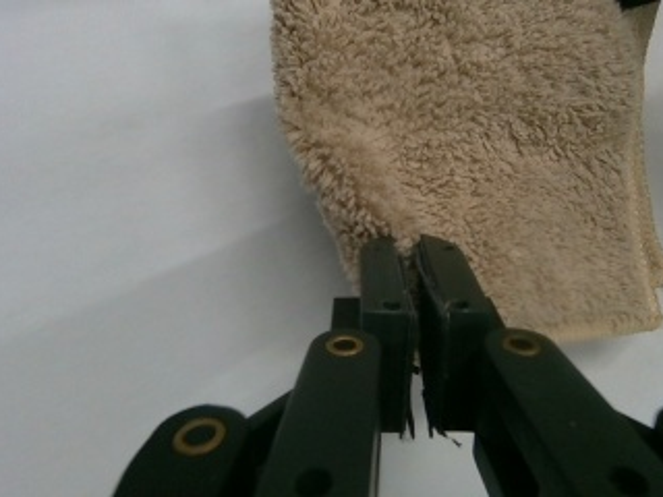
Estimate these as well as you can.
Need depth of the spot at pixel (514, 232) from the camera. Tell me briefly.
Somewhere near 132 mm.

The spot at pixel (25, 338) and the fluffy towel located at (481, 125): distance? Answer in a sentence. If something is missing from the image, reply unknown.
The distance is about 139 mm.

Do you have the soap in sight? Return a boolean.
false

